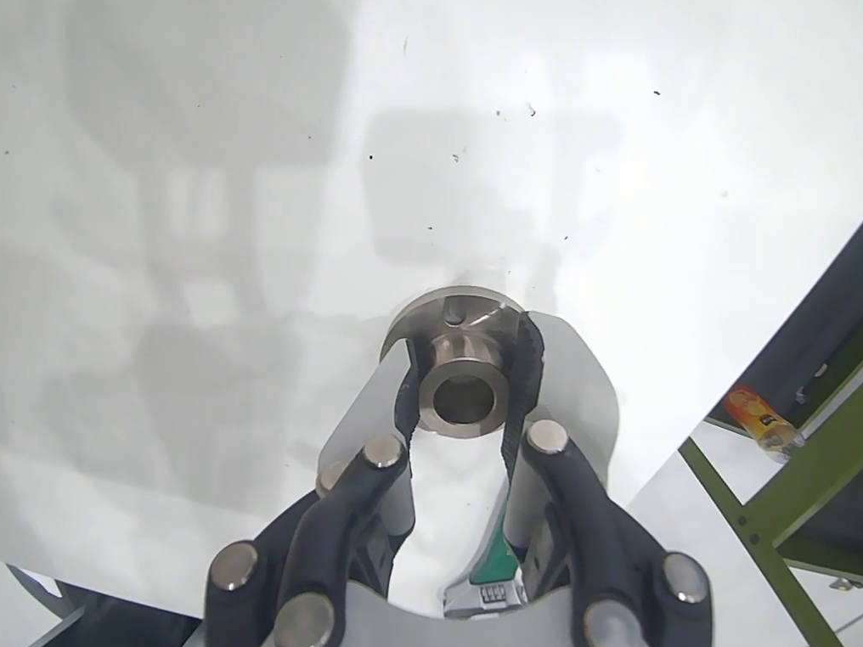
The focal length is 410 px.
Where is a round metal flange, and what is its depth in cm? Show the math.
Location: (463, 332)
Edges: (437, 432), (457, 286)
Size in pixels = √((457 − 437)² + (432 − 286)²) = 147 px
Actual size ≈ 4.4 cm
Distance from the camera = focal length × actual size ÷ size in pixels = 410 × 4.4 ÷ 147 = 12.3 cm
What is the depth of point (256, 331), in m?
0.13
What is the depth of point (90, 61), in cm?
9.5
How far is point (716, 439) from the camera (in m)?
0.96
